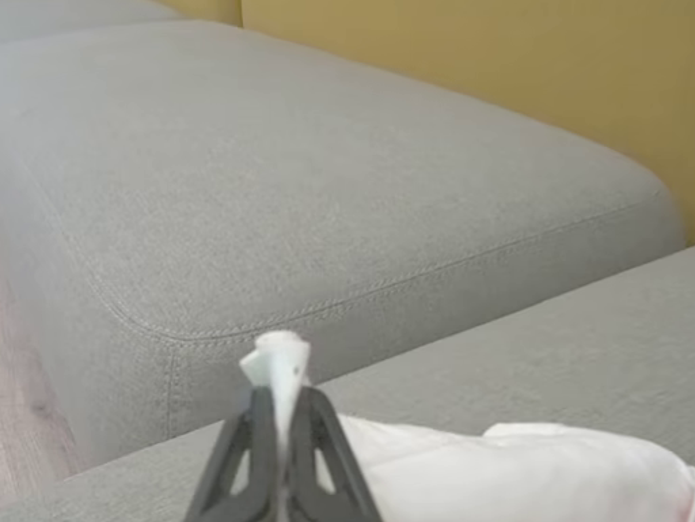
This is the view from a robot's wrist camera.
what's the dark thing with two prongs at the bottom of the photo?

a robot-style gripper

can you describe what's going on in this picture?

a dark two-fingered gripper is pinching a bit of white, crumpled material, with more of it lying on a grey surface. behind that is a grey upholstered seat with stitched edges, set against a yellow back. a bit of pale wood-look floor shows at the left.

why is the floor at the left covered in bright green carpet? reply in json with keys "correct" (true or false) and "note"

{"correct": false, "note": "the floor at the left isn't green carpet, it's a pale pinkish wood-look surface"}

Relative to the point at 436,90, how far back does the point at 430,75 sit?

14.3 centimeters

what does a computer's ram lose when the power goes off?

the data stored in it

